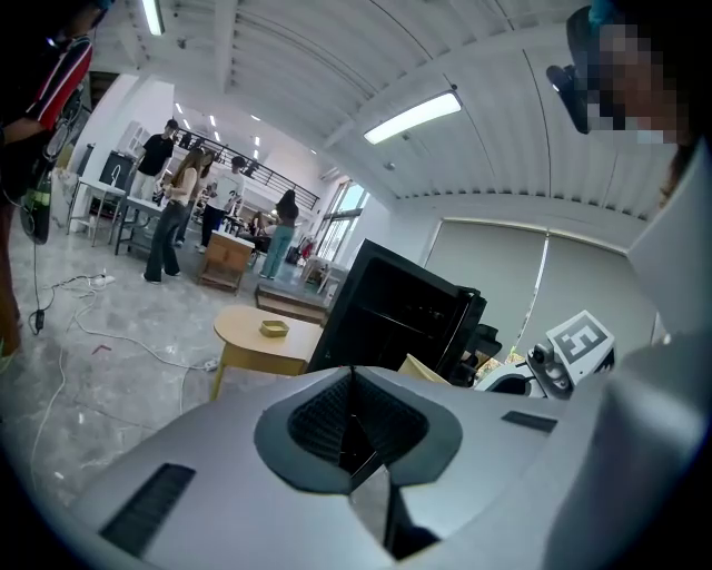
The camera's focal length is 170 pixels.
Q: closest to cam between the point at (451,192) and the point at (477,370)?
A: I'd say the point at (477,370).
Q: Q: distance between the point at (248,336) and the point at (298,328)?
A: Around 0.39 m, point to point.
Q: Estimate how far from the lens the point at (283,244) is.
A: Around 2.61 m.
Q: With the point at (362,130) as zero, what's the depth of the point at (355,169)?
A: The point at (355,169) sits 0.84 m further back.
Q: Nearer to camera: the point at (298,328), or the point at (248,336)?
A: The point at (248,336) is the nearer one.
